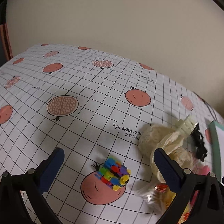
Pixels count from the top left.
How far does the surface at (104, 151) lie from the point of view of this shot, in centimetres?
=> The surface at (104, 151) lies at roughly 18.3 cm from the camera.
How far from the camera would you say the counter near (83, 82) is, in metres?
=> Along the camera's viewing axis, the counter near (83, 82) is 0.288 m out.
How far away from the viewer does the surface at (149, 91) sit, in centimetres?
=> In camera coordinates, the surface at (149, 91) has a depth of 31.4 cm.
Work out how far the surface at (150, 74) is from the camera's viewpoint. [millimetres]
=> Along the camera's viewing axis, the surface at (150, 74) is 387 mm out.
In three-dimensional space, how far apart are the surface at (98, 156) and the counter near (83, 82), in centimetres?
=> Measured point to point, the surface at (98, 156) and the counter near (83, 82) are 20.5 cm apart.
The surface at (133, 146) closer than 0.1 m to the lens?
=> no
